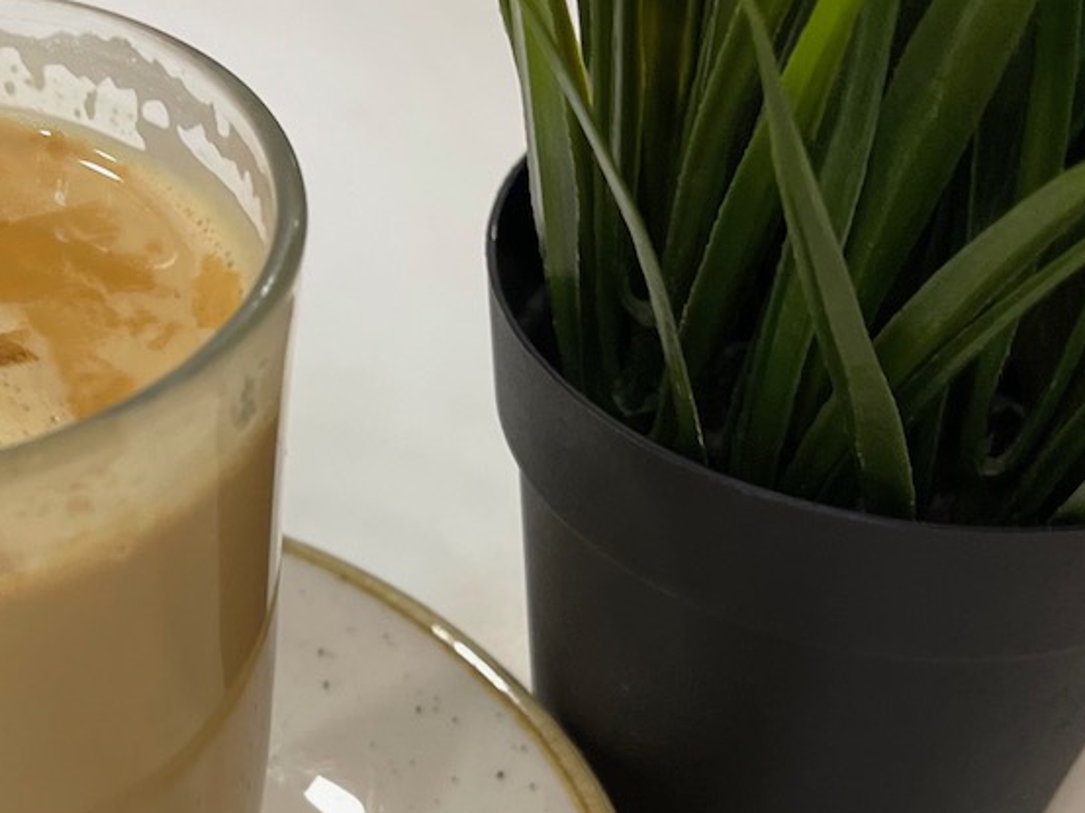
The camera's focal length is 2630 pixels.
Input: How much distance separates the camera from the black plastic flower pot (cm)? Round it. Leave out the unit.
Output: 26
